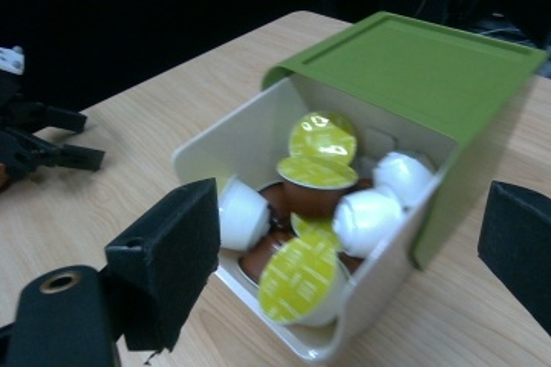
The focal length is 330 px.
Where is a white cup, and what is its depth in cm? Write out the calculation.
Location: (244, 210)
Endpoints: (244, 184), (244, 250)
Size in the image = 250 - 184 = 66 px
Physical size: about 4.3 cm
Distance from the camera = focal length * physical size / size in the image = 330 * 4.3 / 66 = 21.5 cm
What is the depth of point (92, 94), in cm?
69.0
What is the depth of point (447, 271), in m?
0.254
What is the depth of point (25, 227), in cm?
31.8
